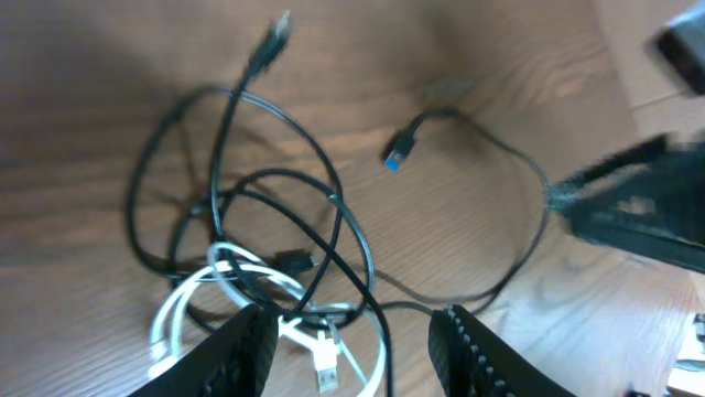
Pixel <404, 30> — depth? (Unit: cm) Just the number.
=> 34.1
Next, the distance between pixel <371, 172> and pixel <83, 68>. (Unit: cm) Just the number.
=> 19.2
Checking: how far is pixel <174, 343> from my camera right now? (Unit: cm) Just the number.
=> 18.8
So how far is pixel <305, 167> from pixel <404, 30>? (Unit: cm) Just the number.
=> 18.4
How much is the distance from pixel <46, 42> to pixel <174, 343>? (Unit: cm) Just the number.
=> 16.9
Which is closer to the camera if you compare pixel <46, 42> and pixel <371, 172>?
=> pixel <46, 42>
